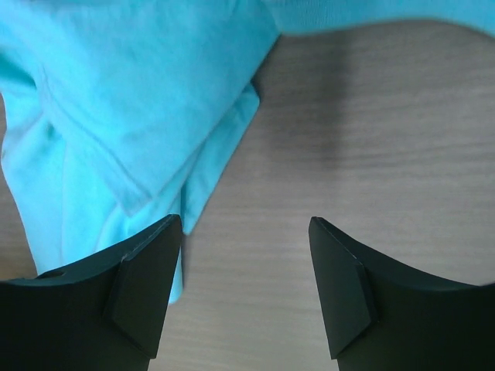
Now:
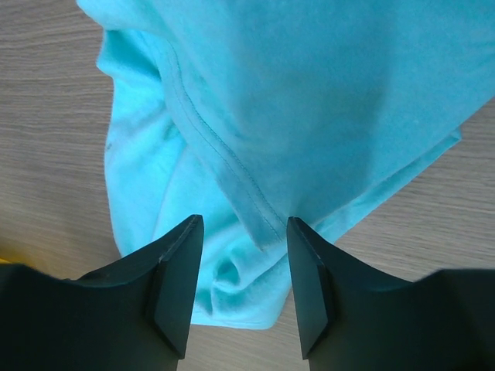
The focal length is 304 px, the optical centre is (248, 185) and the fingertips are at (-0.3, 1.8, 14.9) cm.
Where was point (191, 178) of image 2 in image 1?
[78, 170]
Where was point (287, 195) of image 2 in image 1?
[142, 168]
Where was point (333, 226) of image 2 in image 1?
[198, 191]
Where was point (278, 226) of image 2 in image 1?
[139, 193]
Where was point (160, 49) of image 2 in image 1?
[31, 62]
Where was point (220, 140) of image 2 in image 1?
[86, 129]
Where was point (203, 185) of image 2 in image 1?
[88, 174]
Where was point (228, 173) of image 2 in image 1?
[99, 158]
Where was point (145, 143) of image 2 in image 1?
[34, 145]
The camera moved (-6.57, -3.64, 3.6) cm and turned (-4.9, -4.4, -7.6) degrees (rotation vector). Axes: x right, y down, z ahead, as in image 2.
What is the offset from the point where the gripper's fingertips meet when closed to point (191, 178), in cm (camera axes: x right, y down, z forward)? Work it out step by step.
Match in image 1: (78, 170)
Lens distortion: small
Without the rotation = (78, 170) rotated by (4.9, 4.4, 7.6) degrees = (111, 125)
Disparity in x = 111 - 191 = -80 px
Pixels from centre = 111 - 248 = -137 px
Depth = (focal length · move right - pixels from centre · move ahead) / disparity = (304 · (-6.57) - (-137) · 3.6) / (-80) = (-1997.28 - (-493.2)) / (-80) = -1504.08 / (-80) = 18.8 cm
Right of the camera = (x - centre x) · depth / focal length = (191 - 248) · 18.8 / 304 = -3.5 cm
Down from the camera = (y - centre y) · depth / focal length = (178 - 185) · 18.8 / 304 = -0.4 cm
Offset = (right, down, depth) - fingertips = (-3.5, -0.4, 18.8) - (-0.3, 1.8, 14.9) = (-3.2, -2.2, 3.9) cm
If I closed now, would that point be between the fingertips? no
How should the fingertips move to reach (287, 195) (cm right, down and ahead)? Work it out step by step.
Match in image 1: (142, 168)
Lens distortion: small
Without the rotation = (142, 168) rotated by (4.9, 4.4, 7.6) degrees = (171, 130)
Disparity in x = 171 - 287 = -116 px
Pixels from centre = 171 - 248 = -77 px
Depth = (focal length · move right - pixels from centre · move ahead) / disparity = (304 · (-6.57) - (-77) · 3.6) / (-116) = (-1997.28 - (-277.2)) / (-116) = -1720.08 / (-116) = 14.8 cm
Right of the camera = (x - centre x) · depth / focal length = (287 - 248) · 14.8 / 304 = 1.9 cm
Down from the camera = (y - centre y) · depth / focal length = (195 - 185) · 14.8 / 304 = 0.5 cm
Offset = (right, down, depth) - fingertips = (1.9, 0.5, 14.8) - (-0.3, 1.8, 14.9) = (2.2, -1.3, -0.1) cm
If I closed now, would that point be between the fingertips? maybe
